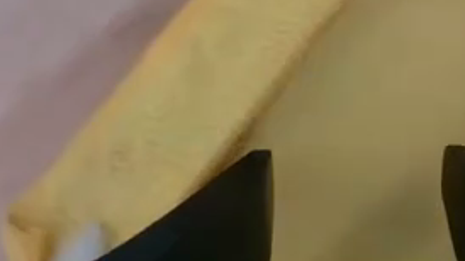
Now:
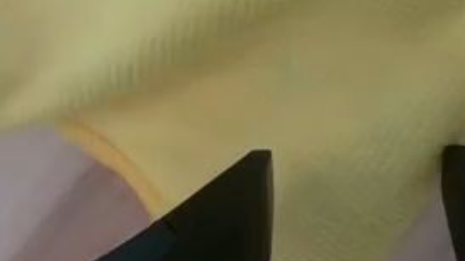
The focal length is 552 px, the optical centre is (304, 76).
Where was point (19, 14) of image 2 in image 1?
out of view
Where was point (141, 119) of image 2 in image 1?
out of view
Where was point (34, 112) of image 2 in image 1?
out of view
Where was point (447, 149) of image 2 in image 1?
on the gripper
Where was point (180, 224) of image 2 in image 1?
on the gripper
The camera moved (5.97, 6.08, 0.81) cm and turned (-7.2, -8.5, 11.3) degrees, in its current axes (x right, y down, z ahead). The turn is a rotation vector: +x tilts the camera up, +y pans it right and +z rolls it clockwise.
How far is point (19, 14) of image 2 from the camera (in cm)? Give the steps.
Match in image 1: out of view, so can't triangulate
Estimated depth ≈ 12.8 cm
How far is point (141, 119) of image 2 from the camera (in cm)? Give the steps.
Match in image 1: out of view, so can't triangulate
Estimated depth ≈ 12.9 cm
